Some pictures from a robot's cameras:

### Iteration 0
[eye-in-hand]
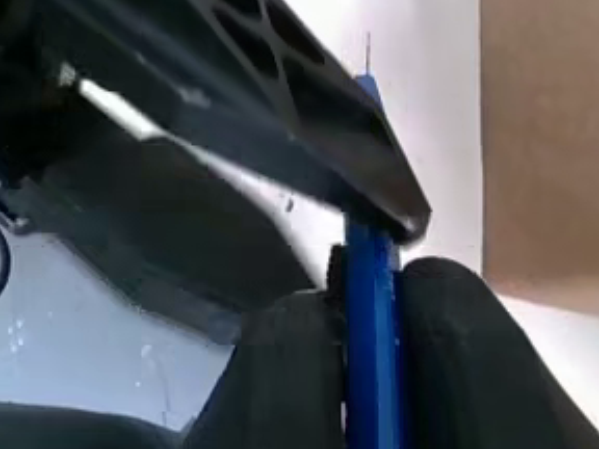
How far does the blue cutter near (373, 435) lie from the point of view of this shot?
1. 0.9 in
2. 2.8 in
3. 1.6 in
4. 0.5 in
2
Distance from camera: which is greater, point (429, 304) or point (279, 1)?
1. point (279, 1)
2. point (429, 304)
1

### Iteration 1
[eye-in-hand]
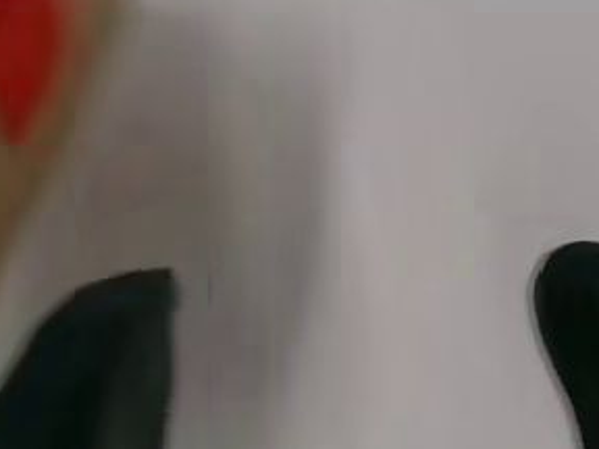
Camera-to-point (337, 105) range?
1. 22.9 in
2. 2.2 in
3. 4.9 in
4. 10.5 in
4
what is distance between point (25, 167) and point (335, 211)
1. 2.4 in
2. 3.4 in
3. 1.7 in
2
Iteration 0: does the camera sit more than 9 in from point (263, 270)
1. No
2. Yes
1
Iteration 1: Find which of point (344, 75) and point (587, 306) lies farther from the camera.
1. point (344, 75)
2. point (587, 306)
1
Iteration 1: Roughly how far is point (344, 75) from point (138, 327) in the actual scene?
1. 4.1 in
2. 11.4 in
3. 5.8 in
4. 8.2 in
4
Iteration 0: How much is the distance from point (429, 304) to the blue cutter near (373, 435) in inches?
0.6 in
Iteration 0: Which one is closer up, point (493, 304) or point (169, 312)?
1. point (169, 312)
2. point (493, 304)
2
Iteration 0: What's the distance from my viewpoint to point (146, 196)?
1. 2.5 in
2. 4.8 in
2
